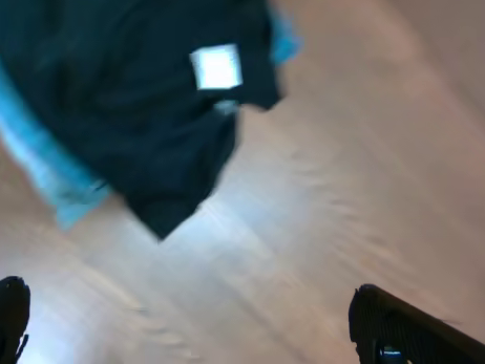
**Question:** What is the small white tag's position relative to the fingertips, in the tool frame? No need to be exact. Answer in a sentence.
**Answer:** To land the fingertips on the small white tag, translate the gripper 16 mm right, 41 mm up and 176 mm forward.

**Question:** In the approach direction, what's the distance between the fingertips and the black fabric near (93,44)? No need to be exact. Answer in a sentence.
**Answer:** Along the tool axis, the black fabric near (93,44) sits beyond the tool tip by 188 mm.

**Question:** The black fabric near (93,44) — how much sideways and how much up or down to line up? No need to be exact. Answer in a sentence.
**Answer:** The in-plane displacement between the gripper axis and the black fabric near (93,44) amounts to 70 mm left and 50 mm up.

